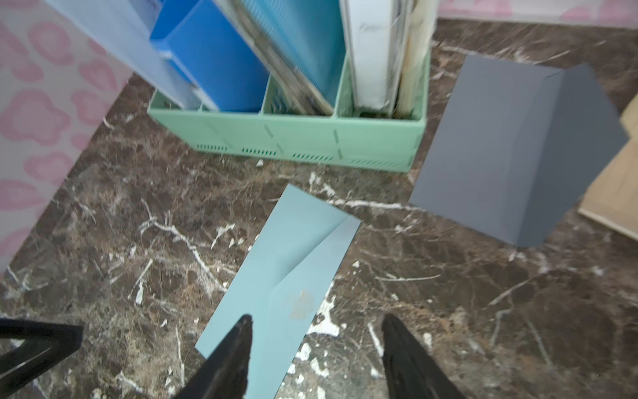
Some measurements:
> Want the grey envelope farther from the image centre? Push it from which side, right or left?
left
> Would the centre of the photo get closer to the grey envelope if the grey envelope were nudged slightly rightward?
no
